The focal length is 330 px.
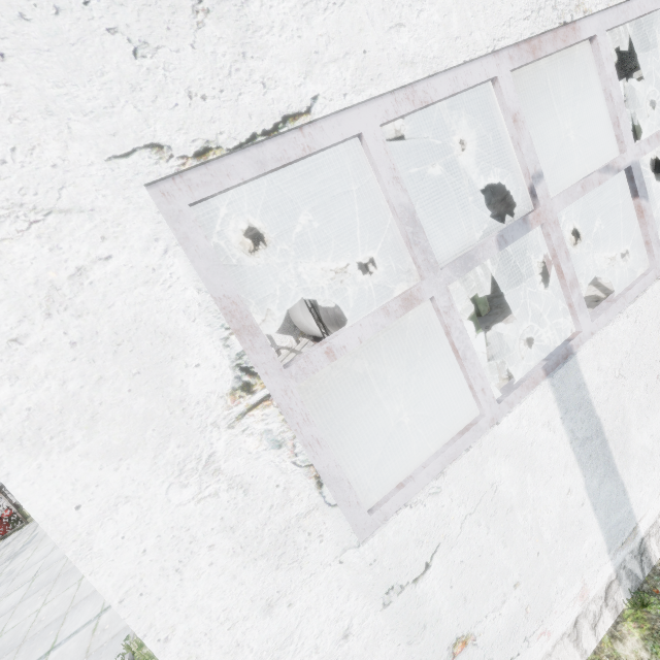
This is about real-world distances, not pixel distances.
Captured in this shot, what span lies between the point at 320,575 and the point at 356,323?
1614 mm

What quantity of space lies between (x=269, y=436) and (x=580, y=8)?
4.18 meters

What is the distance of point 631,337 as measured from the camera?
126 inches

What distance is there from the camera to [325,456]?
2100 millimetres

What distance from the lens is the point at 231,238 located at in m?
16.1

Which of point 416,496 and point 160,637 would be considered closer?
point 160,637

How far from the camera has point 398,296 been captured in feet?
7.47

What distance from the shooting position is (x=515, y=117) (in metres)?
2.58

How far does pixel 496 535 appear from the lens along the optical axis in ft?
8.66

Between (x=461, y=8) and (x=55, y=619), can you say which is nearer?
(x=461, y=8)

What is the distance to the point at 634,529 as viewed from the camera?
336cm

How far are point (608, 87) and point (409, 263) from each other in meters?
2.67

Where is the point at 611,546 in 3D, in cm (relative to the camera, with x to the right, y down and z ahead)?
(274, 211, 322)

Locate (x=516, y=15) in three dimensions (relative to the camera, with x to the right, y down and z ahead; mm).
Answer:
(1405, -2370, 2490)

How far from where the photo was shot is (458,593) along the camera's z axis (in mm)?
2514

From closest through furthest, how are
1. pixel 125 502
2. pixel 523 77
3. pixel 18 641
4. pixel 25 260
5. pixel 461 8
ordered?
pixel 25 260 → pixel 125 502 → pixel 461 8 → pixel 18 641 → pixel 523 77

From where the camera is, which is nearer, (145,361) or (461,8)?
(145,361)

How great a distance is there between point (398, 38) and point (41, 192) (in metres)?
2.24

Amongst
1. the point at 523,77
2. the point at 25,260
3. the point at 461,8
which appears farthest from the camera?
the point at 523,77

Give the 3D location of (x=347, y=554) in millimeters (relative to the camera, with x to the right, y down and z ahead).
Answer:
(111, 1458, 2145)

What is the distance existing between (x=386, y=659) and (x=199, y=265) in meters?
2.90

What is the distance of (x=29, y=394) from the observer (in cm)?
150

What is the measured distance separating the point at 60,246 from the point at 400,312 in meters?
1.90
